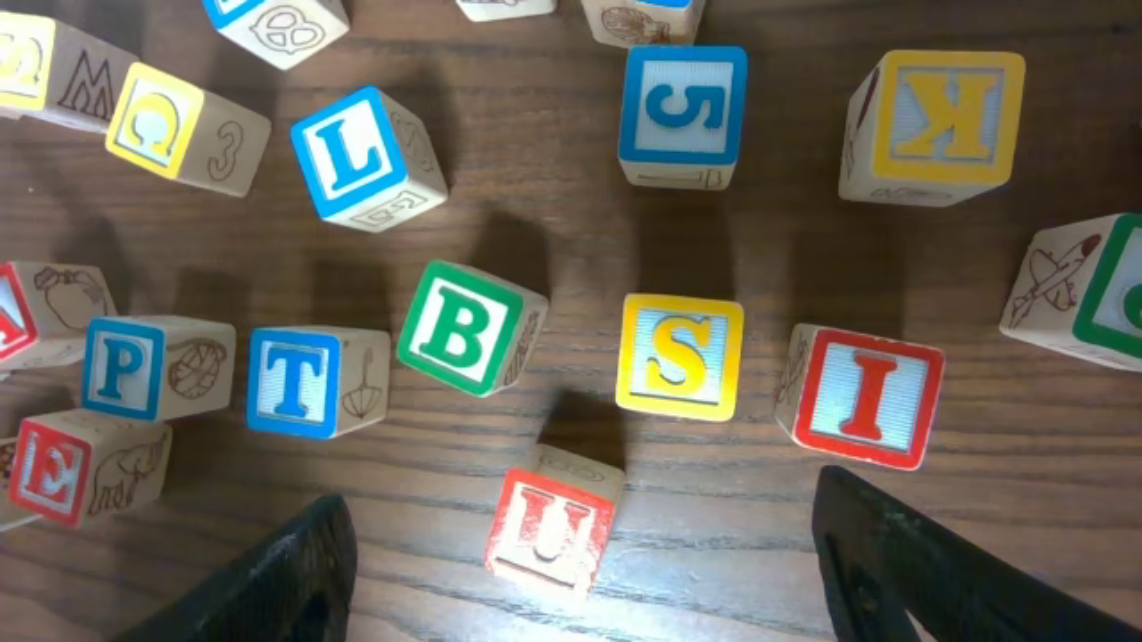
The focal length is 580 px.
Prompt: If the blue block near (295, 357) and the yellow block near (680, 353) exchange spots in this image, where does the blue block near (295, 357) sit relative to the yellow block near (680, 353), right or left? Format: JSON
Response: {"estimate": "right"}

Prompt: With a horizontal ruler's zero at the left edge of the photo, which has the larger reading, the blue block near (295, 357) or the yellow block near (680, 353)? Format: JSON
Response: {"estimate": "the yellow block"}

